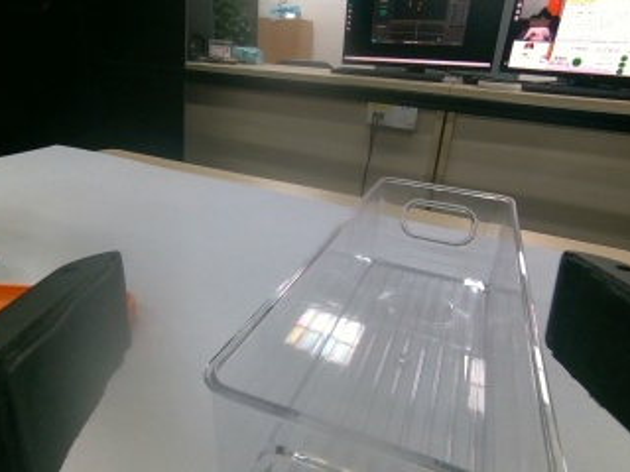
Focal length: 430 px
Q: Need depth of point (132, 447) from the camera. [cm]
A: Around 18.8 cm
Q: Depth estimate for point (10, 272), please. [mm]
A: Around 309 mm
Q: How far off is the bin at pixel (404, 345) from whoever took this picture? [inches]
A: Around 10.5 in
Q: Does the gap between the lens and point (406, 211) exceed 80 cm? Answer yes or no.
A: No
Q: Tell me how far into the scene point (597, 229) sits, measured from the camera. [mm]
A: Around 1404 mm
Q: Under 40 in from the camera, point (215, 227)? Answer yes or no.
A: Yes
